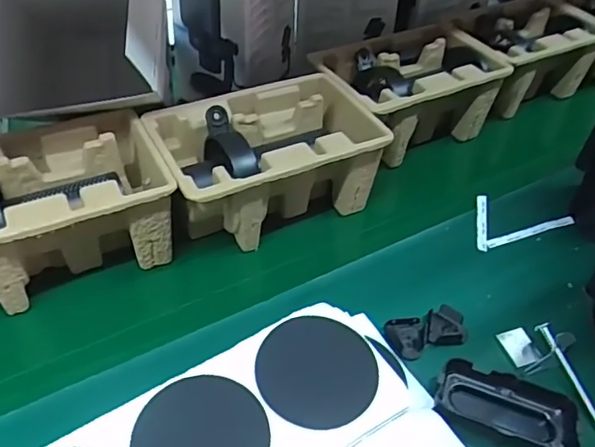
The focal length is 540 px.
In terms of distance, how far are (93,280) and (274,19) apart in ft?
1.357

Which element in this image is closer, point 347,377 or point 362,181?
point 347,377

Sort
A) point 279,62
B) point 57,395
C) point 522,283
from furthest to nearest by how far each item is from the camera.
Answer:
point 279,62, point 522,283, point 57,395

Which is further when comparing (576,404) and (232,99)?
(232,99)

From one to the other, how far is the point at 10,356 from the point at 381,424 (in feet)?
1.157

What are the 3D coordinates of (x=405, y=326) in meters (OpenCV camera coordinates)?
(0.100, 0.095, 0.500)

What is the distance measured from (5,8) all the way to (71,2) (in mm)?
78

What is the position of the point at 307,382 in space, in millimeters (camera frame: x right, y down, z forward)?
(8, 122, 415)

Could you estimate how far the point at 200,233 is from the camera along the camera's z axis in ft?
1.911

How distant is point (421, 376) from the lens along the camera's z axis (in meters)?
0.470

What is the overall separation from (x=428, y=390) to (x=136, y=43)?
0.386 m

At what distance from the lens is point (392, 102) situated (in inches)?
23.94

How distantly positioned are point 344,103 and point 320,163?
124mm

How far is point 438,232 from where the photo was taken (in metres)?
0.608

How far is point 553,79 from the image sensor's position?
85.7 centimetres

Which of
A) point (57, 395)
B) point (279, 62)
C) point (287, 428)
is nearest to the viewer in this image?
point (287, 428)

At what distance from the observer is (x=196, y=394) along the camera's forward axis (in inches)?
15.92

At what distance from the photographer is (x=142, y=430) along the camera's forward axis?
38.1 cm

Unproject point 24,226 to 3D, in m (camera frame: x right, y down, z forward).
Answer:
(-0.219, 0.002, 0.434)

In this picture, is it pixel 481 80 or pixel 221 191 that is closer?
pixel 221 191

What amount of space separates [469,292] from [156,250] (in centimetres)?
31.7

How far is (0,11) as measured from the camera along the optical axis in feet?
2.154

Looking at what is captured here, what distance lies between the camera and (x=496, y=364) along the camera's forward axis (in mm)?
495
